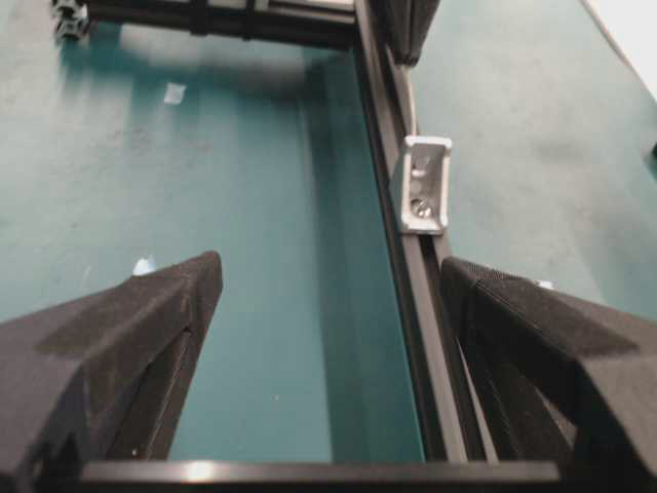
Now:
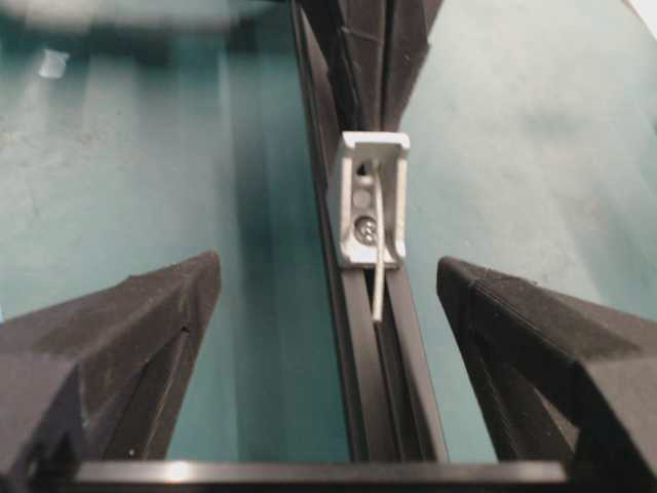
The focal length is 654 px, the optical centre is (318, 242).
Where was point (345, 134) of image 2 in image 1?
[406, 138]
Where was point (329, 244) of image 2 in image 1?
[390, 224]
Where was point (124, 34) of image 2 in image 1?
[224, 73]
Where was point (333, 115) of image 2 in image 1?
[391, 132]
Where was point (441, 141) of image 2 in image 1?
[471, 160]
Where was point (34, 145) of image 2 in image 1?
[164, 151]
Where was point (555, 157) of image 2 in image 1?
[561, 176]
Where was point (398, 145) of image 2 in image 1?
[443, 146]
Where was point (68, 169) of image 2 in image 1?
[190, 169]
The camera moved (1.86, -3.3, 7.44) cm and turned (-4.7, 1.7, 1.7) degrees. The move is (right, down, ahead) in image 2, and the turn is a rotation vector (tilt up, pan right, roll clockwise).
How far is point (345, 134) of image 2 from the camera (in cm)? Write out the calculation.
Match in image 1: (406, 138)
Lens distortion: small
With the camera's turn undone = (406, 138) rotated by (4.7, -1.7, -1.7) degrees = (384, 80)
Disparity in y = 80 − 134 = -54 px
Pixels from centre = 80 − 242 = -162 px
Depth = (focal length × move down − pixels from centre × move ahead) ÷ disparity = (654 × (-3.3) − (-162) × 7.44) ÷ (-54) = (-2158.2 − (-1205.28)) ÷ (-54) = -952.92 ÷ (-54) = 17.6 cm
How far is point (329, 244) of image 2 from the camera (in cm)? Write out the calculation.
Match in image 1: (390, 224)
Lens distortion: small
With the camera's turn undone = (390, 224) rotated by (4.7, -1.7, -1.7) degrees = (369, 168)
Disparity in y = 168 − 244 = -76 px
Pixels from centre = 168 − 242 = -74 px
Depth = (focal length × move down − pixels from centre × move ahead) ÷ disparity = (654 × (-3.3) − (-74) × 7.44) ÷ (-76) = (-2158.2 − (-550.56)) ÷ (-76) = -1607.64 ÷ (-76) = 21.2 cm
